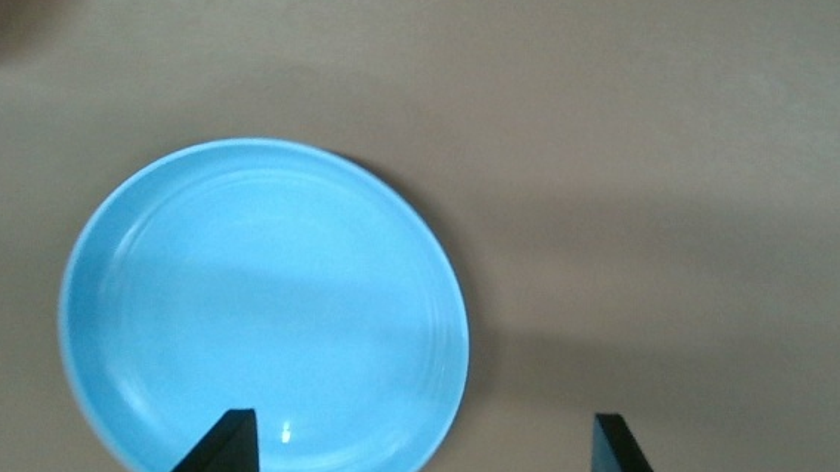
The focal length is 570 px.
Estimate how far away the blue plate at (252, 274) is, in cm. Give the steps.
Real size ≈ 19.9 cm
Opposite edges: (77, 241), (454, 412)
Apparent size = sqrt((454 - 77)^2 + (412 - 241)^2) = 414 px
Distance = focal length * real size / apparent size = 570 * 19.9 / 414 = 27.4 cm
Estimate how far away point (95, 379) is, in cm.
28.6
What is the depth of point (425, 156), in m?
0.280
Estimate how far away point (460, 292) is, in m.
0.276
